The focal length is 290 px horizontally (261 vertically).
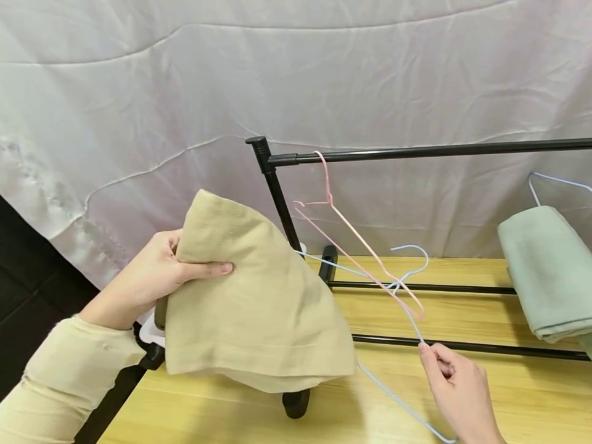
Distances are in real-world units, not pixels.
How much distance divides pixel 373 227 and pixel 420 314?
16.66 inches

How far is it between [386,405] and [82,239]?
60.0 centimetres

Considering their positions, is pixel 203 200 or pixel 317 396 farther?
pixel 317 396

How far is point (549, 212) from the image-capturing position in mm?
512

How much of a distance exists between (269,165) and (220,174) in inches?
12.82

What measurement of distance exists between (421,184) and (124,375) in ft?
2.513

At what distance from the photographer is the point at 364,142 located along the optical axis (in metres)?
0.605

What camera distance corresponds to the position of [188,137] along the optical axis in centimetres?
69.5

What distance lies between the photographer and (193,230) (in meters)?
0.339

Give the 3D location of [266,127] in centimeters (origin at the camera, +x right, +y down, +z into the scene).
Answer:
(-6.2, -21.9, 62.6)

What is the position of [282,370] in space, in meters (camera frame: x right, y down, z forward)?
(-0.017, 0.205, 0.372)

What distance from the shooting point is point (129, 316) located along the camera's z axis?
12.91 inches

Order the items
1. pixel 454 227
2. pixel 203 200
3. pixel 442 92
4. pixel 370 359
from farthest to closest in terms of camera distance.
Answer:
pixel 454 227 > pixel 370 359 > pixel 442 92 > pixel 203 200

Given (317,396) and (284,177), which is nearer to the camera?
(317,396)

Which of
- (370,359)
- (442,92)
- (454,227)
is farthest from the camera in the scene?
(454,227)

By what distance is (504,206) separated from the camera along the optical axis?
63.7cm

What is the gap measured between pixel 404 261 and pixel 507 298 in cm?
25.0

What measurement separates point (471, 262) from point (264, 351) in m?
0.628

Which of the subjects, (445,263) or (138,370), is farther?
(445,263)

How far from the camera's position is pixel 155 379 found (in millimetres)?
629

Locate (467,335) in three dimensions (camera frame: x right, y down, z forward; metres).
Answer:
(0.349, 0.254, 0.572)

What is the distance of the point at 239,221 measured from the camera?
36.1 centimetres

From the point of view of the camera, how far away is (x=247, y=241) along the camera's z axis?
1.211ft
